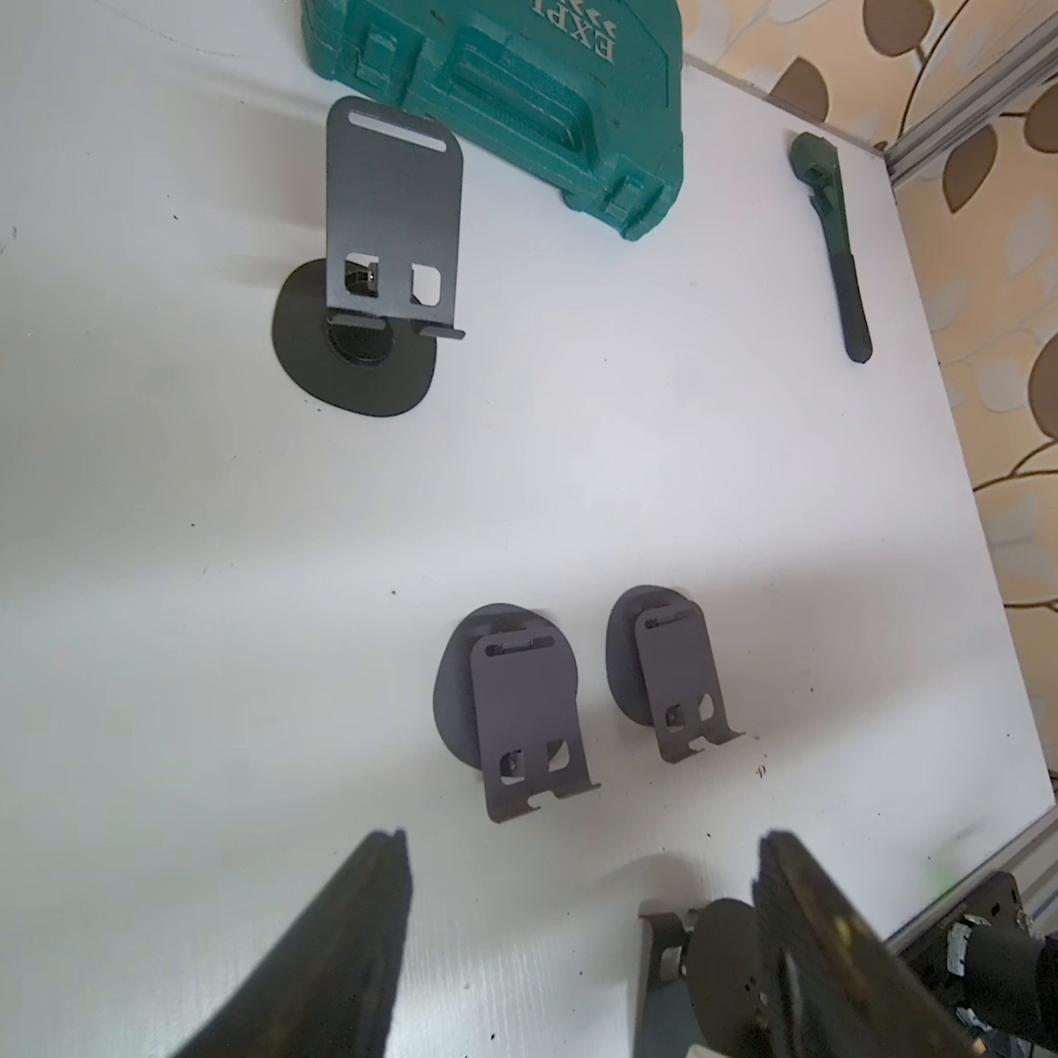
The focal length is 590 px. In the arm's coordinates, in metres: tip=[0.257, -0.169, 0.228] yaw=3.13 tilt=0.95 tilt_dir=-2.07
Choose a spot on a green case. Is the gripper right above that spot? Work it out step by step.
Green case: at (547, 78)
Spot straight below the gripper: (320, 785)
Gap right in the picture ≈ 0.068 m
Gap up in the picture ≈ 0.389 m
Picture right, in the arm's axes = (cos(yaw), sin(yaw)) = (cos(3.13), sin(3.13)) = (-1.000, 0.012)
Picture up, in the arm's axes = (-sin(yaw), cos(yaw)) = (-0.012, -1.000)
Move = gap right × picture right + gap up × picture up = 0.068 × (-1.000, 0.012) + 0.389 × (-0.012, -1.000) = (-0.073, -0.388) m
Target = tip + move = (0.257, -0.169) + (-0.073, -0.388) = (0.184, -0.557) m
Distance to move = √((-0.073)² + (-0.388)²) = 0.395 m
Lined up (within 0.02 m)? 0.395 ≥ 0.02, so no
